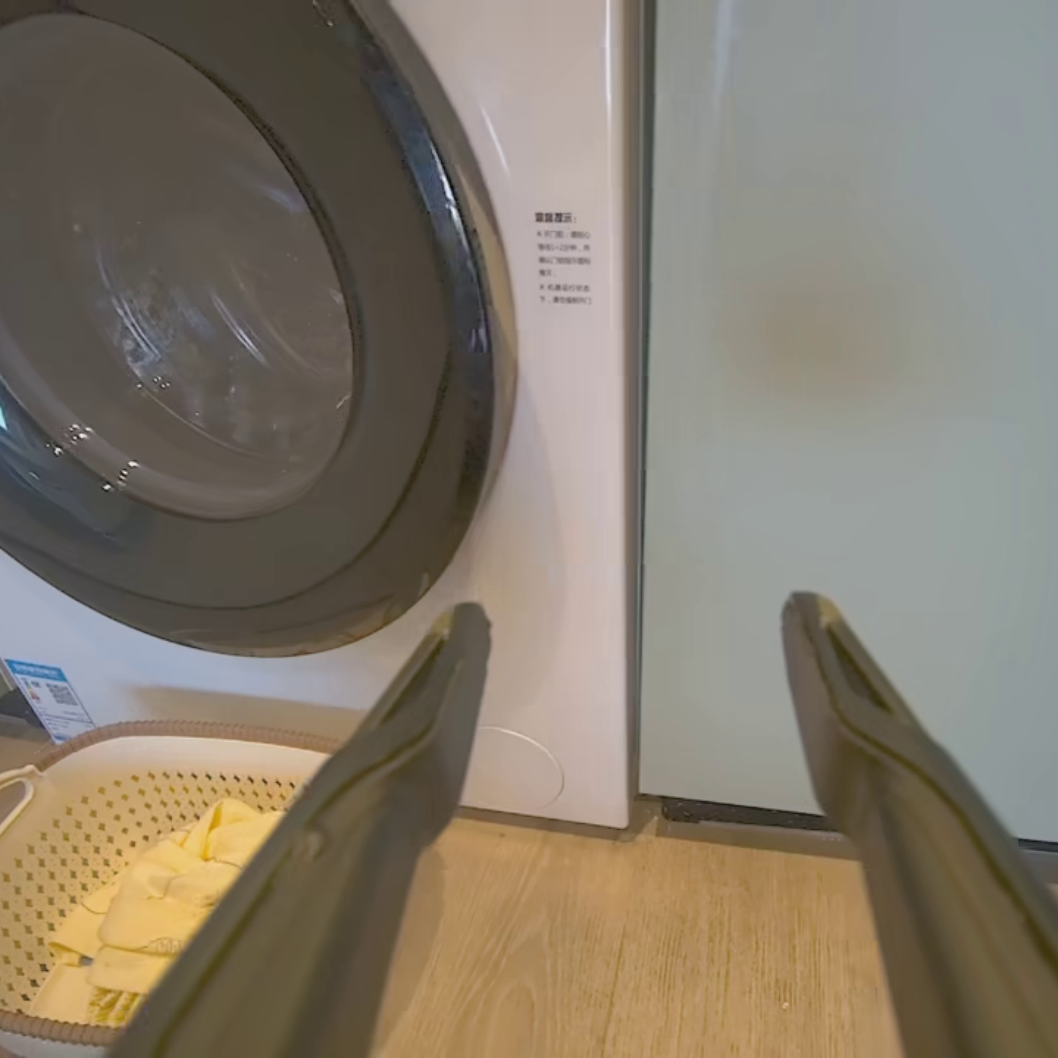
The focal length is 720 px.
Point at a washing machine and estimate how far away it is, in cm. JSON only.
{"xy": [202, 240], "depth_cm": 42.4}
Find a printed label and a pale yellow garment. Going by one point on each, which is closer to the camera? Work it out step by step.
Printed label: at (566, 259), depth ~ 37.8 cm
Pale yellow garment: at (122, 935), depth ~ 46.7 cm
Depths: 37.8 < 46.7
Answer: printed label
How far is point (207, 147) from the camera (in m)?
0.39
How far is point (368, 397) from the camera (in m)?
0.42
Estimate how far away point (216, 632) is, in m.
0.52
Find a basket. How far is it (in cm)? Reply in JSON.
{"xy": [122, 783], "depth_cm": 58.4}
